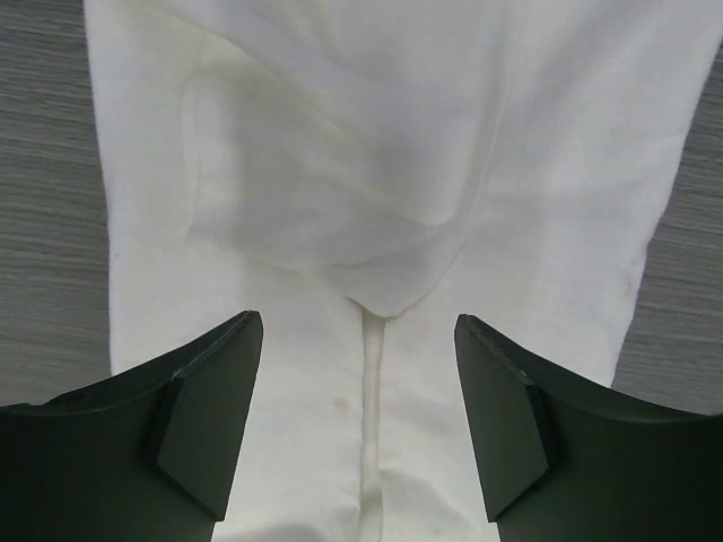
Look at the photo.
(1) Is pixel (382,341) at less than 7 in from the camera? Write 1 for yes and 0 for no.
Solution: 0
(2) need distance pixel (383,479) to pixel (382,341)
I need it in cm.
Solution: Around 8.4 cm
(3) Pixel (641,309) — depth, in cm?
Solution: Around 20.6 cm
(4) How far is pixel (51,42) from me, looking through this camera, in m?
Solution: Around 0.180 m
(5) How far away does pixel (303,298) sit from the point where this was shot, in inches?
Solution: Around 8.3 in
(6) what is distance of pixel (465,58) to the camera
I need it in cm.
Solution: Around 17.6 cm
